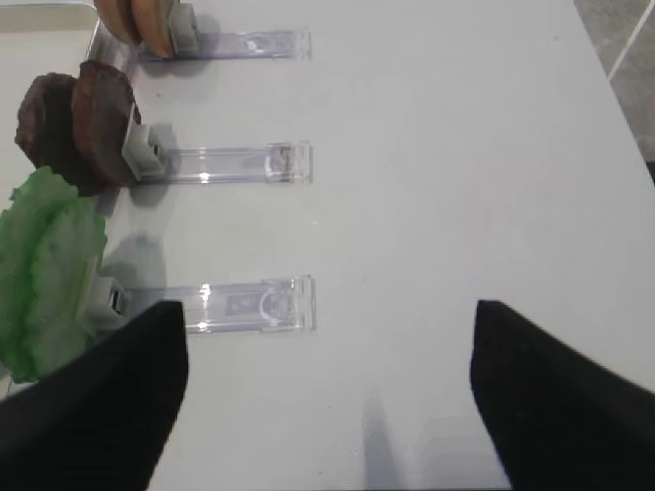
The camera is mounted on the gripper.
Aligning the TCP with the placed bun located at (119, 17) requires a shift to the left.
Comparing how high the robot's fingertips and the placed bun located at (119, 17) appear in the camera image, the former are lower.
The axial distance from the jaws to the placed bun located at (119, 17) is 342 mm.
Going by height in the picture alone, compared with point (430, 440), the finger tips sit higher.
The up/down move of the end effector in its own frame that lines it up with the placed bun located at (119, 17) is 78 mm up.
